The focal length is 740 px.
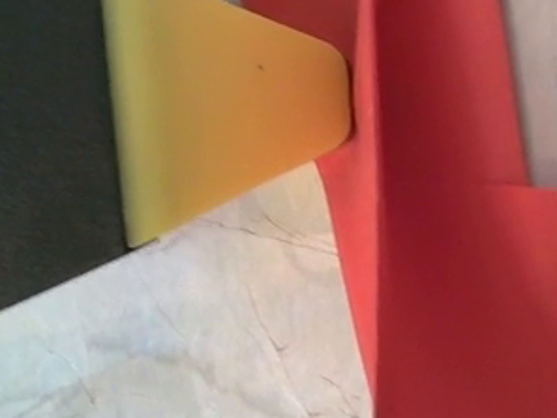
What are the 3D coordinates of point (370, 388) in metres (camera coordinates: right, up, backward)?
(0.016, -0.032, -0.127)

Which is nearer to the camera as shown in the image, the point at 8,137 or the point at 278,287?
the point at 8,137

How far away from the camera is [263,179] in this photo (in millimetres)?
103

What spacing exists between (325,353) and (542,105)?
65mm

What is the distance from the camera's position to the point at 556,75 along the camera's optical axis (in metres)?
0.091

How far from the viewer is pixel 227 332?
0.166 metres

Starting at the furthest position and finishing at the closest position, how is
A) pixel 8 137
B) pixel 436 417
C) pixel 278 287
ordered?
pixel 278 287 → pixel 436 417 → pixel 8 137

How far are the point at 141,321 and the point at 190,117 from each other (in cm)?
11.7

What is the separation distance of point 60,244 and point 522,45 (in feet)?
0.209

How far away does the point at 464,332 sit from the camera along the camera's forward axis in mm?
105

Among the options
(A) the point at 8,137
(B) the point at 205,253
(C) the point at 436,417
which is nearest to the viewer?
(A) the point at 8,137

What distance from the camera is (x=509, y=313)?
99 mm

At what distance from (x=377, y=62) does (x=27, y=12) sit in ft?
0.165

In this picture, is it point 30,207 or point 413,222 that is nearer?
point 30,207

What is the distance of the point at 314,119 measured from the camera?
0.353 feet

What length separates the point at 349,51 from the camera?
12.0 centimetres

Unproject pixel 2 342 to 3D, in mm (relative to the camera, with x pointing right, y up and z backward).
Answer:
(-111, -54, -313)

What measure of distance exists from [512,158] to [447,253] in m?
0.018

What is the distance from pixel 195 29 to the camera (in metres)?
0.094

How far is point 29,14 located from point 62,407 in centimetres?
20.1

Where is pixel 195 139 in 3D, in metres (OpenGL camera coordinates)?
(-0.010, 0.009, -0.095)

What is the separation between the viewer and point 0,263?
0.090 m

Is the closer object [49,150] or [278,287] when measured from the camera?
[49,150]
